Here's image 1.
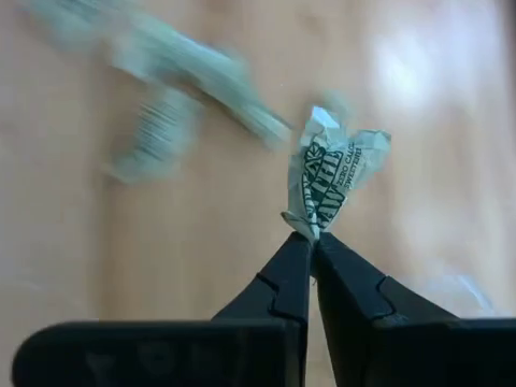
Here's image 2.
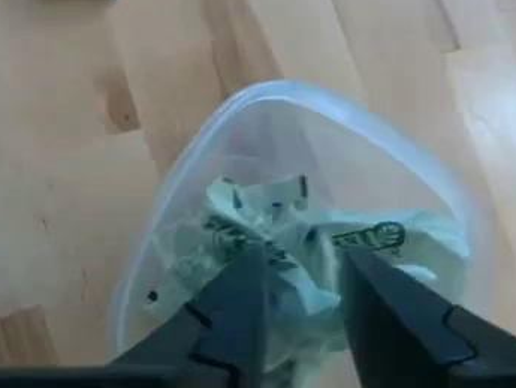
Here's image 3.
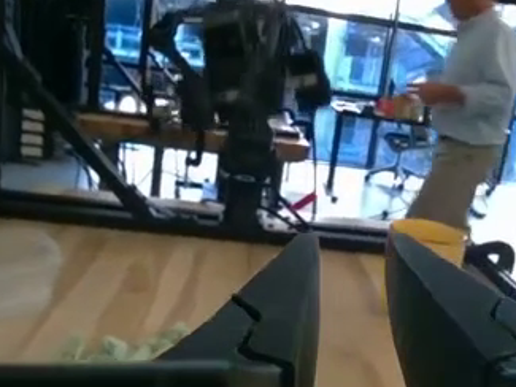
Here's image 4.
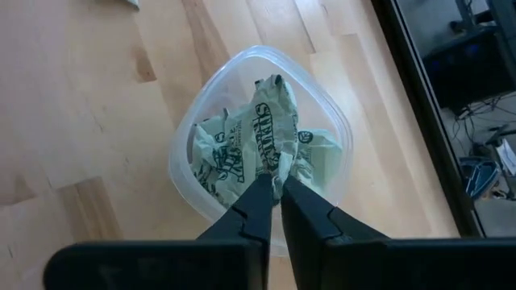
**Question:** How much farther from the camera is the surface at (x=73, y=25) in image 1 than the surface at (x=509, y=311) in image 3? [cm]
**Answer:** 9.7 cm.

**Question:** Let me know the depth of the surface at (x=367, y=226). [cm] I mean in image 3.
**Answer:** 84.9 cm.

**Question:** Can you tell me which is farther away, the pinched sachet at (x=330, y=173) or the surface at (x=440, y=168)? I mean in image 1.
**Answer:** The surface at (x=440, y=168).

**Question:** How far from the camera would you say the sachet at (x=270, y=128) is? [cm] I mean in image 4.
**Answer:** 11.1 cm.

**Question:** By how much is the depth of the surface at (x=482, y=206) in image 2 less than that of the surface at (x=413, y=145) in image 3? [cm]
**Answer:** 416.3 cm.

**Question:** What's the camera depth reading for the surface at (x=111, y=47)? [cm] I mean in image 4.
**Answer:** 14.4 cm.

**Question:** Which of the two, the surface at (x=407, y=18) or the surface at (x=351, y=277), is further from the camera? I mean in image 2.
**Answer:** The surface at (x=407, y=18).

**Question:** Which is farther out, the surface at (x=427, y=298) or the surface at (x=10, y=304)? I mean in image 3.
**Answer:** The surface at (x=10, y=304).

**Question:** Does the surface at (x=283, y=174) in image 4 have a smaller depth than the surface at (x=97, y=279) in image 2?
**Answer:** Yes.

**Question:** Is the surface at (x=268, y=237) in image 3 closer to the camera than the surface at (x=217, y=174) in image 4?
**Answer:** No.

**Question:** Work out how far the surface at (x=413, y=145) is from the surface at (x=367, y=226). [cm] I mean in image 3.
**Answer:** 373.4 cm.

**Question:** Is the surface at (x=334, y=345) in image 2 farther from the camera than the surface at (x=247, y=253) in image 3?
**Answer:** No.

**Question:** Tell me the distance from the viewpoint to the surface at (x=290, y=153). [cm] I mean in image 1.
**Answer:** 20.7 cm.

